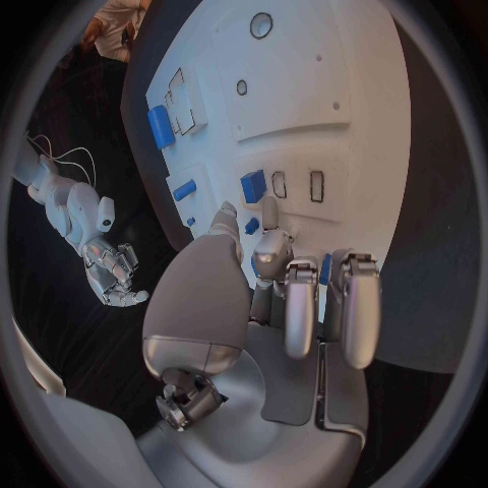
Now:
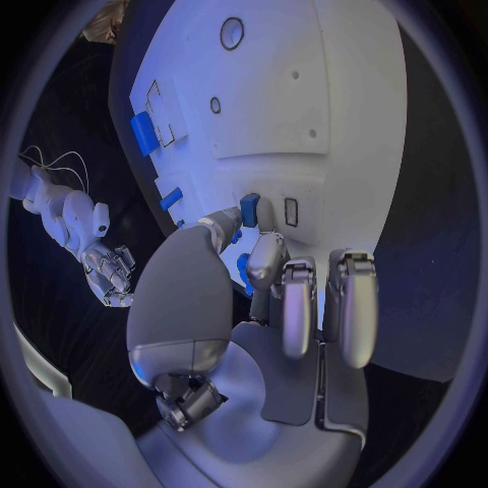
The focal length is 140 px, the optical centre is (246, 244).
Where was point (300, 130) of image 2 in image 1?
[324, 104]
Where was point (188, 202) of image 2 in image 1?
[201, 196]
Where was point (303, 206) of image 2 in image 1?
[329, 178]
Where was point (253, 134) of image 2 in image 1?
[280, 111]
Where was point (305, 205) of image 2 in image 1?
[331, 177]
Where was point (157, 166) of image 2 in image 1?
[169, 163]
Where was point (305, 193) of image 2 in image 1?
[331, 164]
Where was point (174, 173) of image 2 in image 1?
[188, 167]
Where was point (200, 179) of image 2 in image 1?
[217, 169]
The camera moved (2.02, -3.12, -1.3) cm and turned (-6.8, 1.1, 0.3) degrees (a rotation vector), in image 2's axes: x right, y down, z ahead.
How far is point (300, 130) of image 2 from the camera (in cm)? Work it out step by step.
Same point in image 1: (324, 104)
Lens distortion: too large to triangulate
Depth by eye ~ 7.7 cm
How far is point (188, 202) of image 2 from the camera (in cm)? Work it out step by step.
Same point in image 1: (201, 196)
Lens distortion: too large to triangulate
Depth by eye ~ 21.6 cm
